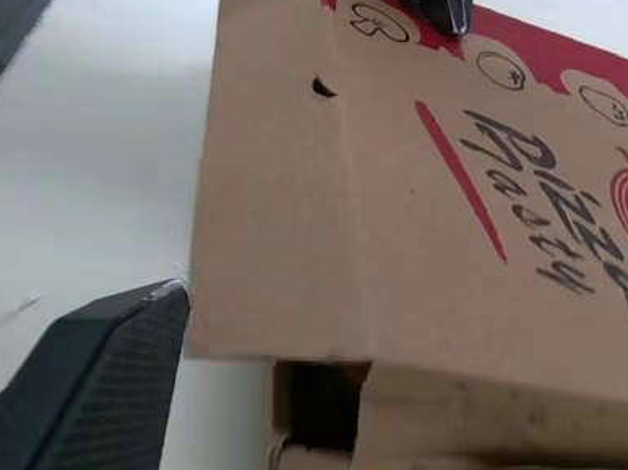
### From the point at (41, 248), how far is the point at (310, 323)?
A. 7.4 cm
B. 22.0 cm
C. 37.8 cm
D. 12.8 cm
D.

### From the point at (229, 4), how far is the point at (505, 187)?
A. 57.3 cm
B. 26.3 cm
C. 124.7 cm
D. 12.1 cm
D.

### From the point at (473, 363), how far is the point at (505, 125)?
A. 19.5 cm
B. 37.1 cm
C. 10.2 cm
C.

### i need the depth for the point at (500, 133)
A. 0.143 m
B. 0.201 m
B.

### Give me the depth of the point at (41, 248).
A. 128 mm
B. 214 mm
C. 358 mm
B.

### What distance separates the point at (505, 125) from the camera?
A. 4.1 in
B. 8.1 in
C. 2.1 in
B.

